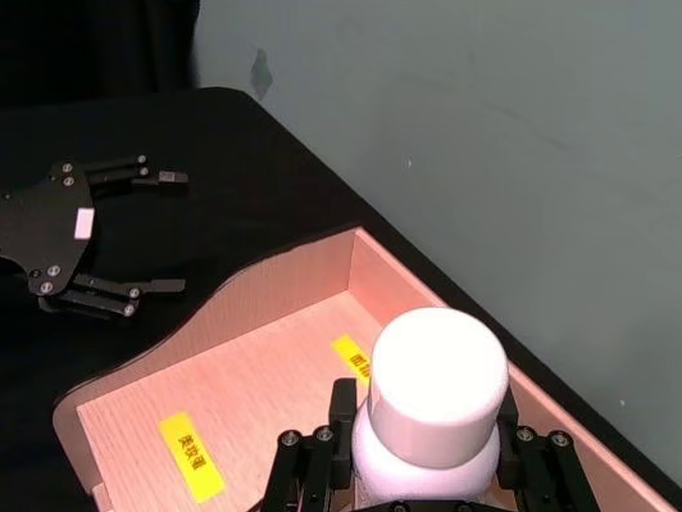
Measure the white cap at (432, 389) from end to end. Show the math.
Physical size ~ 3.9 cm
Edge pixels: (409, 462), (458, 312)
Apparent size = sqrt((458 - 409)**2 + (462 - 312)**2) = 158 px
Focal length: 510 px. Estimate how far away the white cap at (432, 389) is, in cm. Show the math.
Depth = focal length * physical size / apparent size = 510 * 3.9 / 158 = 12.6 cm
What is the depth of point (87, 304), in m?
0.270
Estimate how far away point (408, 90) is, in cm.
49.6
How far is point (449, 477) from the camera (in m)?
0.122
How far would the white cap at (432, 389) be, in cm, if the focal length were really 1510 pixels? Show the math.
Depth = focal length * physical size / apparent size = 1510 * 3.9 / 158 = 37.3 cm
